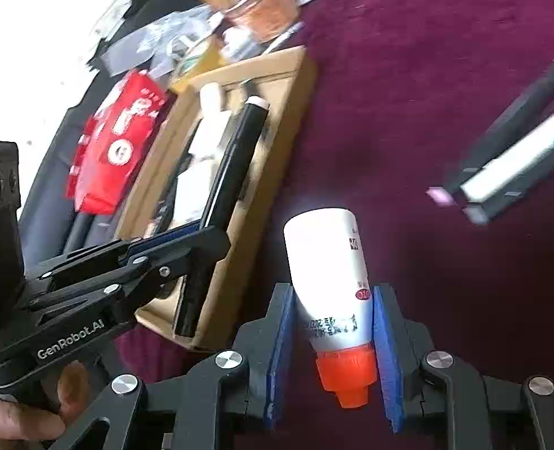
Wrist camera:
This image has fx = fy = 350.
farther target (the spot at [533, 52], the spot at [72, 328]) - The spot at [533, 52].
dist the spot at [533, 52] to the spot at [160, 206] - 0.407 m.
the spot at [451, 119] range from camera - 0.221 m.
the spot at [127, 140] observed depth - 0.928 m.
